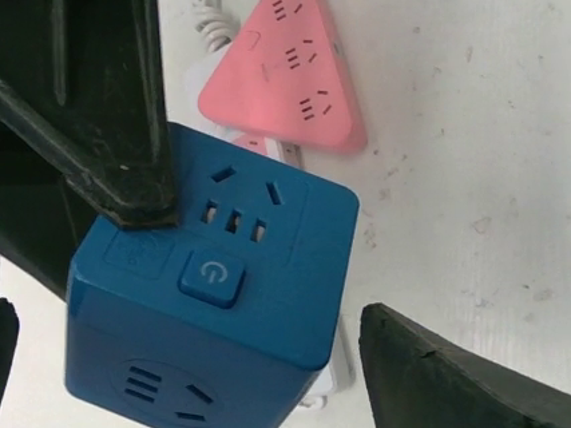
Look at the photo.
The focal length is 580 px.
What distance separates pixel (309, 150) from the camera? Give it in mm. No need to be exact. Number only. 485
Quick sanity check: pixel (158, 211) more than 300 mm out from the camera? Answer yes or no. No.
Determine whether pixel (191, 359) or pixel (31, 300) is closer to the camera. pixel (191, 359)
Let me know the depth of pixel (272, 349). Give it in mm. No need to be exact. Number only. 121
